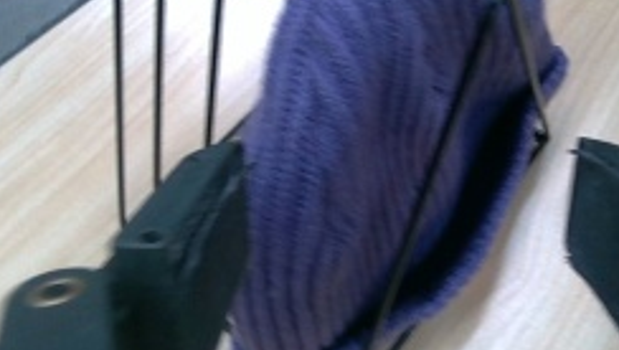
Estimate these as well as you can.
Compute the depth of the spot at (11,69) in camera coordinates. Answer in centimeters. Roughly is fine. About 40 cm
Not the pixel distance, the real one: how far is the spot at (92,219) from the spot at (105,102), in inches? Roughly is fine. About 3 in
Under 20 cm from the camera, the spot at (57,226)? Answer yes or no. No
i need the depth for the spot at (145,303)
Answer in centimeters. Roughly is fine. About 7 cm
